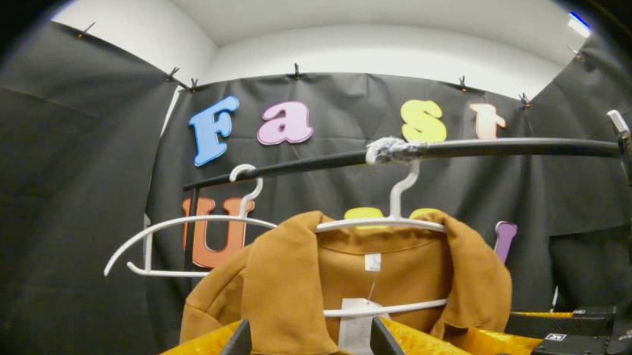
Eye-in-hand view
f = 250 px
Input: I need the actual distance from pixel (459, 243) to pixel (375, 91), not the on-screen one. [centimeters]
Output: 88.8
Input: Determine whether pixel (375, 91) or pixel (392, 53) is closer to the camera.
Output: pixel (375, 91)
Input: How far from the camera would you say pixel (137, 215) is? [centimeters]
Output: 77.8
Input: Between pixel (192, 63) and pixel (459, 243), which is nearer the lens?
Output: pixel (459, 243)
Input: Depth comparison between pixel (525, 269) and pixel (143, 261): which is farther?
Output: pixel (143, 261)
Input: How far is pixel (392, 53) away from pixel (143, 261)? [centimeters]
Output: 196.8
